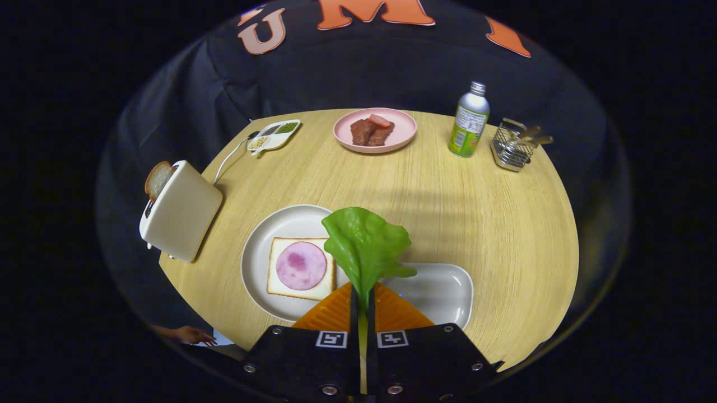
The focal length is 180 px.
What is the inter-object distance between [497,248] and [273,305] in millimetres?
353

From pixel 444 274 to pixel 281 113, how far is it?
108.0 centimetres

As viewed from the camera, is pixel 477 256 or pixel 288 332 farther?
pixel 477 256

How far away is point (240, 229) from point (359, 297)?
1.043 ft

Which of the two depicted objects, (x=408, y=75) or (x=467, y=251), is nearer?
(x=467, y=251)

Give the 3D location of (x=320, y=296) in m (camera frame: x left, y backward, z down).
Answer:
(0.057, -0.211, 0.133)

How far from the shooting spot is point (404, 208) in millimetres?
290

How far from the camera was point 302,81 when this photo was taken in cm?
55.6

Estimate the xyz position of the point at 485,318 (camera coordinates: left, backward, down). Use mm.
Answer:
(-173, -170, 179)

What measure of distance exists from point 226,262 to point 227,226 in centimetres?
9.4

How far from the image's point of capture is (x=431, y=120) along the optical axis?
0.433 meters

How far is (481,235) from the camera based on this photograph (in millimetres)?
244

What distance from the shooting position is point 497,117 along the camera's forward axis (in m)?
0.401

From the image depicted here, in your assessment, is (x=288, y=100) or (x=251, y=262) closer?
(x=251, y=262)

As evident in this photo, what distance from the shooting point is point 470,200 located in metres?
0.279

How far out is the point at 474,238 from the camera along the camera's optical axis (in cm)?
24.4

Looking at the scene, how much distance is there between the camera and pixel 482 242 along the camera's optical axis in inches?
9.34

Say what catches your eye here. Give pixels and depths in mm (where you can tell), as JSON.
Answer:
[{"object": "cream toaster", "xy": [182, 215]}, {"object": "round white plate", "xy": [263, 235], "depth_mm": 276}, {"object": "round wooden table", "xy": [504, 224], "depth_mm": 244}, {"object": "white condiment dish", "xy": [275, 135], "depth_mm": 471}, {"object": "green lettuce leaf", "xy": [365, 243]}, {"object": "wire basket", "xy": [512, 146]}]
